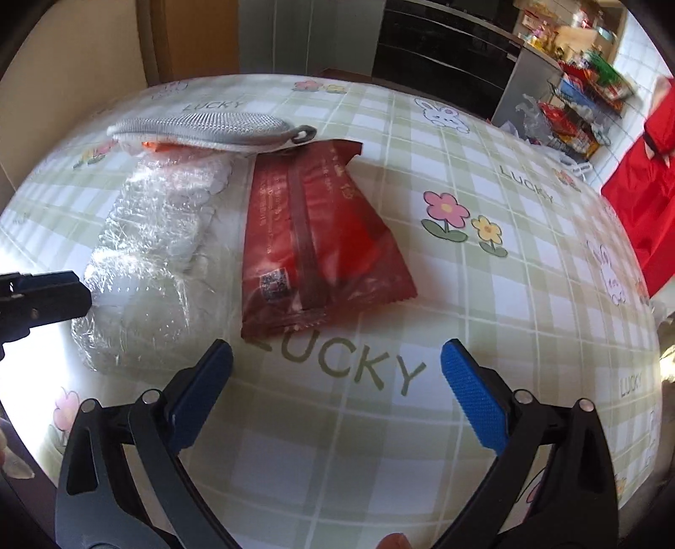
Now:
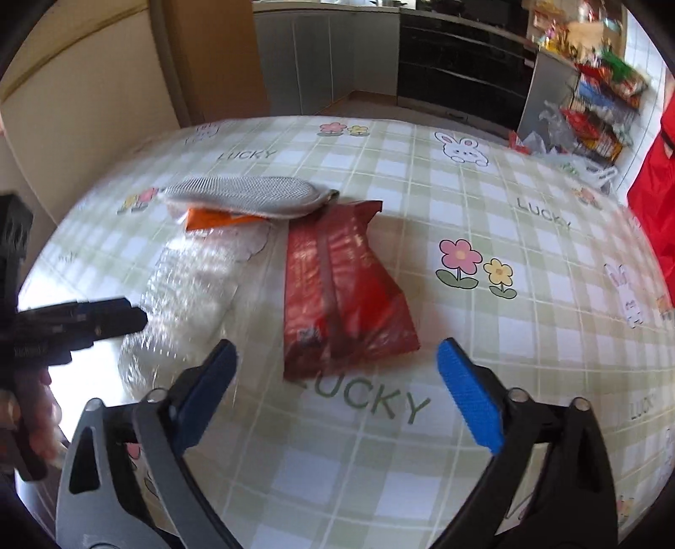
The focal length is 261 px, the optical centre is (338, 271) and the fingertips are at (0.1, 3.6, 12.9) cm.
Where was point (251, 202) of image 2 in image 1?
[212, 133]
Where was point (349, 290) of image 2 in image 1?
[326, 225]
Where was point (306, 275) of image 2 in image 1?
[274, 211]
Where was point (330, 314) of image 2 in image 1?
[301, 254]
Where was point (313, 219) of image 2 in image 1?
[284, 155]
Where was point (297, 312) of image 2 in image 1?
[260, 253]
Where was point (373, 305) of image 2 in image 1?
[356, 244]
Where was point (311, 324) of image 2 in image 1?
[277, 267]
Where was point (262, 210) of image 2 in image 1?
[223, 141]
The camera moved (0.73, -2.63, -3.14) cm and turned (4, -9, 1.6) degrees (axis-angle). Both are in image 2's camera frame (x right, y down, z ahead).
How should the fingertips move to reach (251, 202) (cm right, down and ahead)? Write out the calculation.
Match in image 1: (212, 133)
Lens distortion: too large to triangulate
Depth ~ 18.3 cm
Right of the camera ~ -6.5 cm
Down from the camera ~ -5.1 cm
Offset = (right, down, depth) - fingertips = (-6.5, -5.1, 18.3) - (0.1, 3.6, 12.9) = (-6.6, -8.7, 5.4) cm
Between the fingers? no
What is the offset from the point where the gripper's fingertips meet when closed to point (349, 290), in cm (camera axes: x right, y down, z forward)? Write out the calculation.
Match in image 1: (326, 225)
Lens distortion: small
Corrected for the turn = (326, 225) rotated by (-4, 9, -1.6) degrees = (366, 243)
Parallax in y = 243 - 290 = -47 px
Pixels from centre = 243 - 271 = -28 px
Depth = (focal length * move down - pixels from centre * move ahead) / parallax = (261 * (-2.63) - (-28) * (-3.14)) / (-47) = (-686.43 - 87.92) / (-47) = -774.35 / (-47) = 16.5 cm
Right of the camera = (x - centre x) * depth / focal length = (349 - 338) * 16.5 / 261 = 0.7 cm
Down from the camera = (y - centre y) * depth / focal length = (290 - 271) * 16.5 / 261 = 1.2 cm
Offset = (right, down, depth) - fingertips = (0.7, 1.2, 16.5) - (0.1, 3.6, 12.9) = (0.6, -2.4, 3.6) cm
Between the fingers? no
